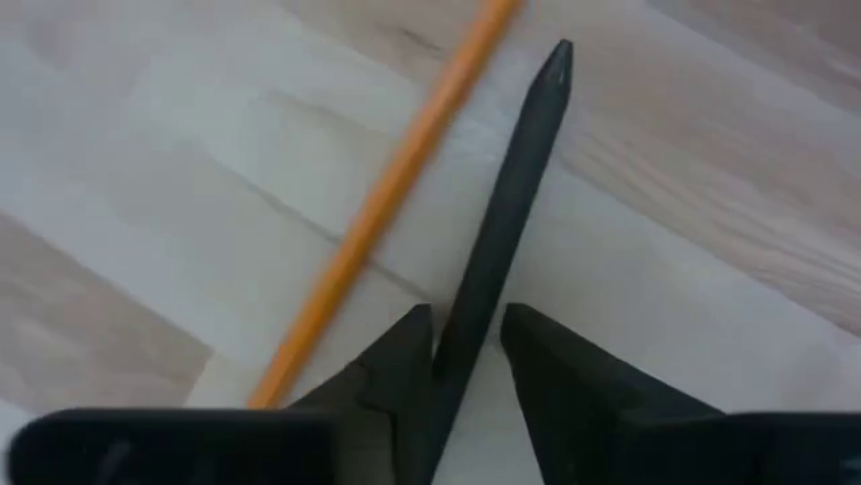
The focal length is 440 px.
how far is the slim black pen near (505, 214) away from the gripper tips 1 inch
